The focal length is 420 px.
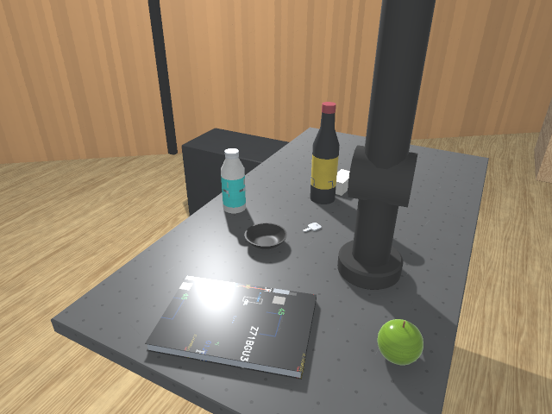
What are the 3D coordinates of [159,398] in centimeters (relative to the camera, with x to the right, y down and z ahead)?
(-41.5, 68.2, 147.6)

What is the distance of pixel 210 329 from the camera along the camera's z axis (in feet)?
2.033

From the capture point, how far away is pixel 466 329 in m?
1.766

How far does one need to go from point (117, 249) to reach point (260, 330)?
6.016ft

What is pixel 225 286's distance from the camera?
2.307 ft

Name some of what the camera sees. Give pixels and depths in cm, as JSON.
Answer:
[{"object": "book", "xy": [237, 326], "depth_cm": 62.6}, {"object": "bowl", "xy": [266, 235], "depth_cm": 85.7}, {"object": "bottle", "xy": [325, 158], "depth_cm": 92.1}]

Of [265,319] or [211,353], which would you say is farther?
[265,319]

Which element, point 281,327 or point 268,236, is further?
point 268,236

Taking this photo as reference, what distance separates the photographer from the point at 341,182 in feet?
3.298

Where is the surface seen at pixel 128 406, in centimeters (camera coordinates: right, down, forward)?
(-51.6, 69.6, 145.0)

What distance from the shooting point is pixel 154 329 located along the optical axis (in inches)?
24.42

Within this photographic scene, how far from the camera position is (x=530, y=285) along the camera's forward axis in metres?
2.013

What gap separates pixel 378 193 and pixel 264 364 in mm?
302

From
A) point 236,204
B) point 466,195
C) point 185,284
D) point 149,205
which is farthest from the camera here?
point 149,205

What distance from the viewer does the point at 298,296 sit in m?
0.684

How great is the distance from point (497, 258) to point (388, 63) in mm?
1991

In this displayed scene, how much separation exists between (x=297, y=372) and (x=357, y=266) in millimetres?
228

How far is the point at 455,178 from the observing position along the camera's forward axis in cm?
110.7
